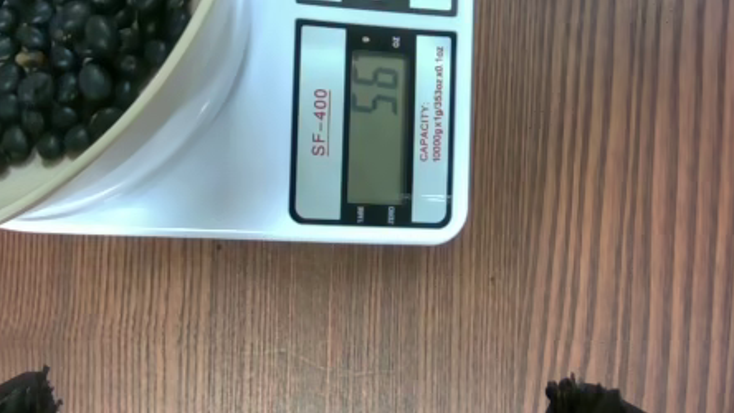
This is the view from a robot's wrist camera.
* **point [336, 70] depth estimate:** 180mm.
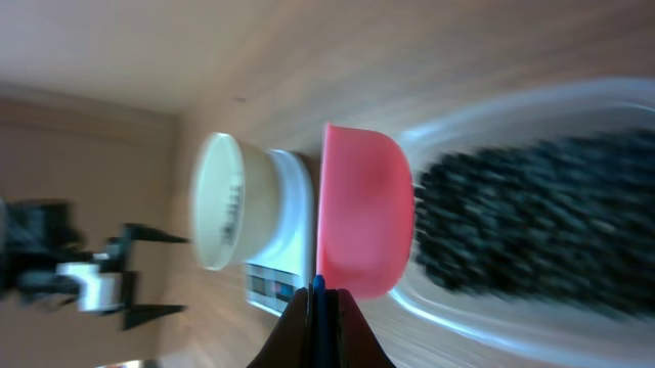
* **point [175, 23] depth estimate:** 603mm.
